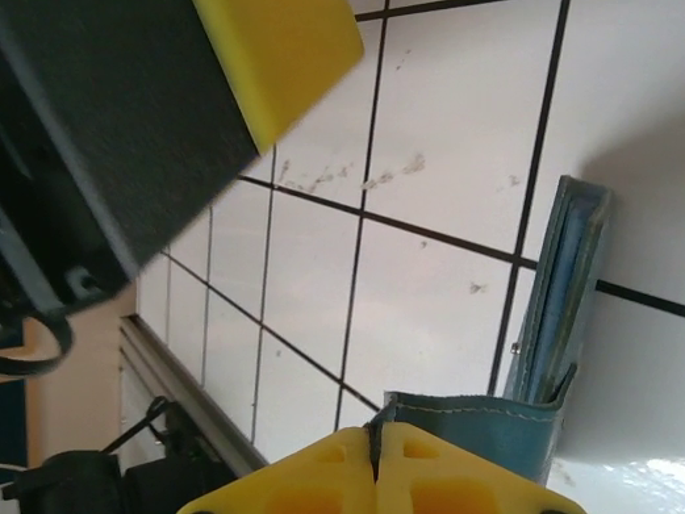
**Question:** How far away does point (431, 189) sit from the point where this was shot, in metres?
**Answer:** ~0.237 metres

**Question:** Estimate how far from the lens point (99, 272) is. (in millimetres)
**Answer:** ~107 millimetres

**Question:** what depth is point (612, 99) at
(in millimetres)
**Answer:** ~169 millimetres

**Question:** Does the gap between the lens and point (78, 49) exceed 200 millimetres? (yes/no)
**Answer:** No

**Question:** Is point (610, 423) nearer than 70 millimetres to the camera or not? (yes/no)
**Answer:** No

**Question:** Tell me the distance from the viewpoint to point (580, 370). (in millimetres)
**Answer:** ~181 millimetres

